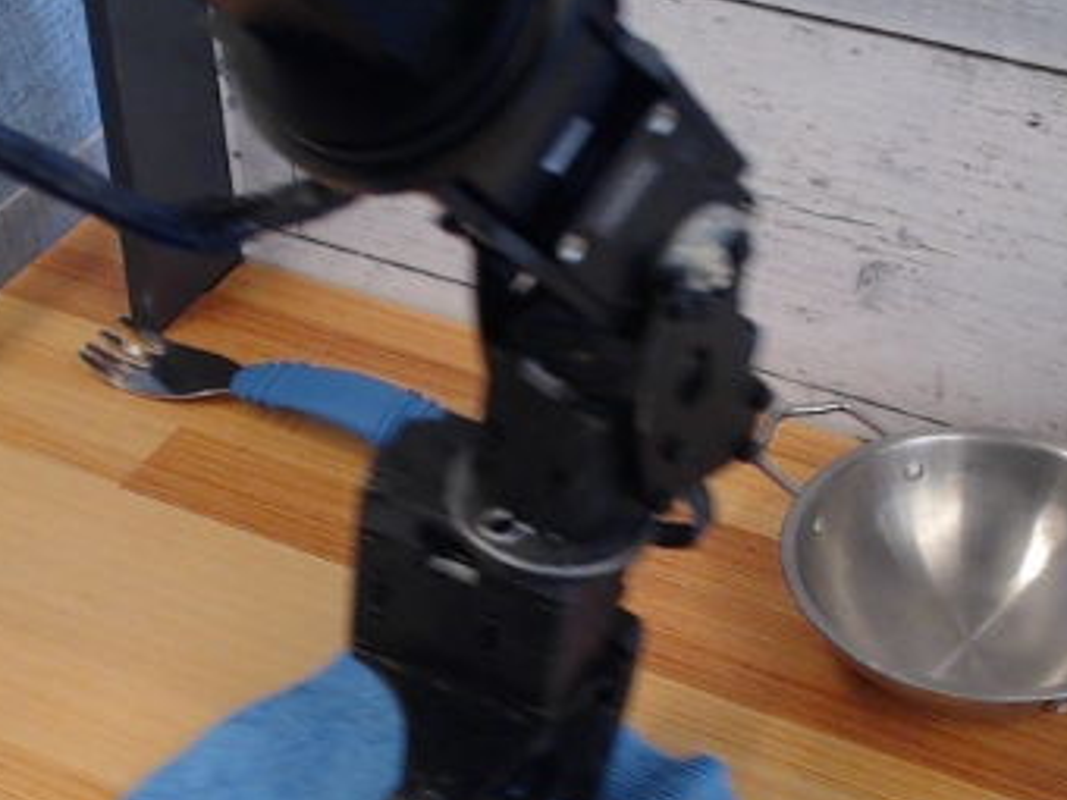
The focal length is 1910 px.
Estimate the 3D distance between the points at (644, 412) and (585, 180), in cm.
5.7
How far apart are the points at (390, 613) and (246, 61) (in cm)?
14.8
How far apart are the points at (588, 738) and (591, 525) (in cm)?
10.1
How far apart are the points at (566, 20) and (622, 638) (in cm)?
20.6
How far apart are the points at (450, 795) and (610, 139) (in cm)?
13.7
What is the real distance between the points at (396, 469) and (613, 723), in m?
0.10
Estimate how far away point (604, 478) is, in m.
0.34
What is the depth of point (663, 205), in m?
0.29
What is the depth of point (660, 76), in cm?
27.4
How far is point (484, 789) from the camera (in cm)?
37.0
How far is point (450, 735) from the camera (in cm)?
37.8
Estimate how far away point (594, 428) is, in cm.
33.5
